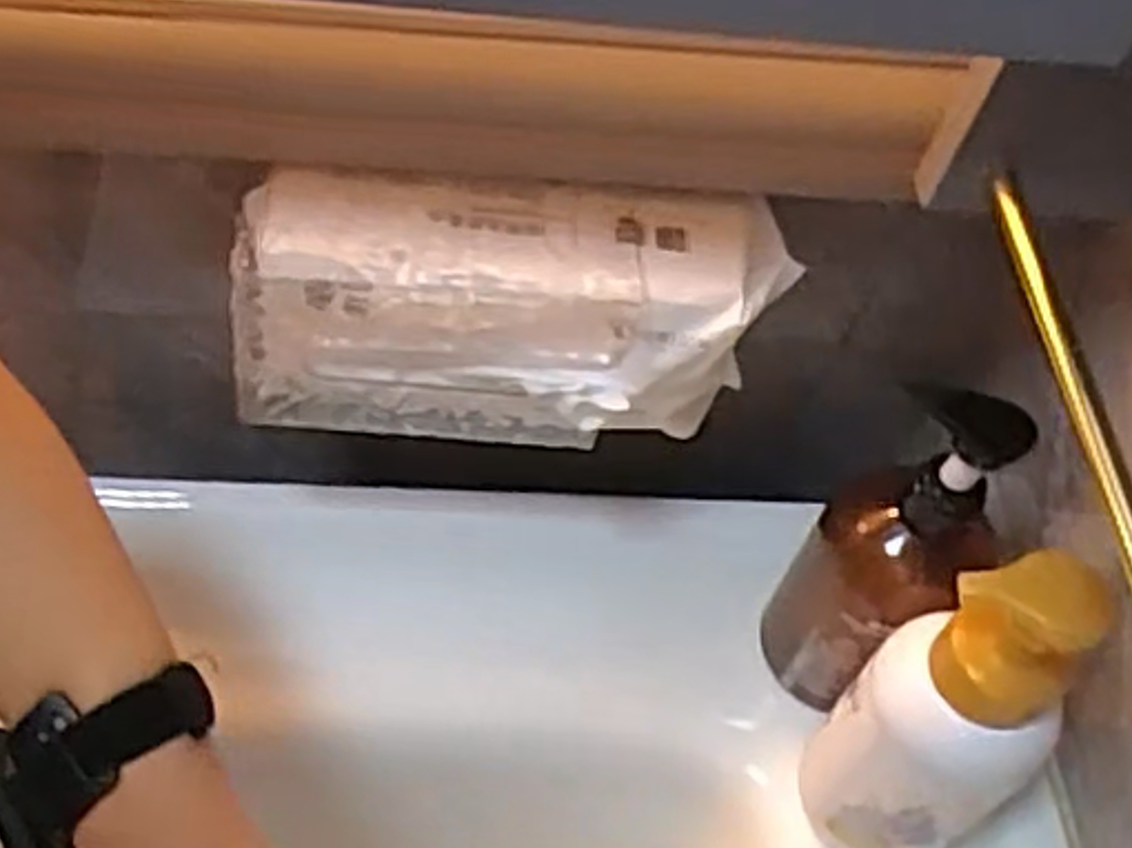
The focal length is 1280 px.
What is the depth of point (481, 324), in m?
0.543
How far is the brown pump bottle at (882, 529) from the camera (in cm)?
58.4
